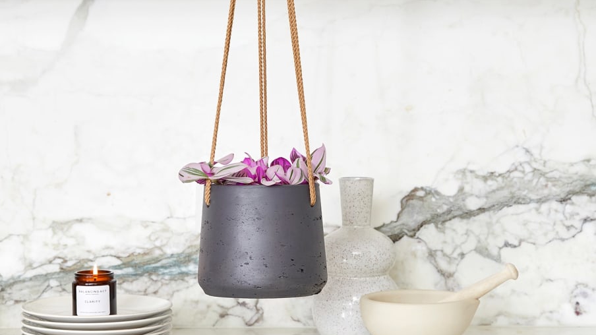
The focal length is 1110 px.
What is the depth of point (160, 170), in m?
1.773
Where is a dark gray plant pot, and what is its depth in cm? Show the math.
Position in the image: (262, 242)
Opposite edges: (200, 243), (323, 242)
Apparent size = sqrt((323 - 200)^2 + (243 - 242)^2) = 123 px
Actual size: about 15.2 cm
Distance = focal length * actual size / apparent size = 1110 * 15.2 / 123 = 137.2 cm
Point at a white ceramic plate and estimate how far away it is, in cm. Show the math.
Position in the image: (97, 332)
Opposite edges: (26, 328), (171, 320)
Apparent size = sqrt((171 - 26)^2 + (328 - 320)^2) = 145 px
Actual size: about 20.3 cm
Distance = focal length * actual size / apparent size = 1110 * 20.3 / 145 = 155.4 cm
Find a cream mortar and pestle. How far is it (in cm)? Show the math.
Position in the image: (424, 318)
Opposite edges: (372, 334), (517, 277)
Apparent size = sqrt((517 - 372)^2 + (334 - 277)^2) = 156 px
Actual size: about 21.5 cm
Distance = focal length * actual size / apparent size = 1110 * 21.5 / 156 = 153.0 cm
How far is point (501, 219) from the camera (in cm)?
176.4
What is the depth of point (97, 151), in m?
1.775
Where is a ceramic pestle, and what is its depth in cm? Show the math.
Position in the image: (484, 285)
Opposite edges: (439, 303), (517, 270)
Apparent size = sqrt((517 - 439)^2 + (303 - 270)^2) = 85 px
Actual size: about 11.9 cm
Distance = focal length * actual size / apparent size = 1110 * 11.9 / 85 = 155.4 cm
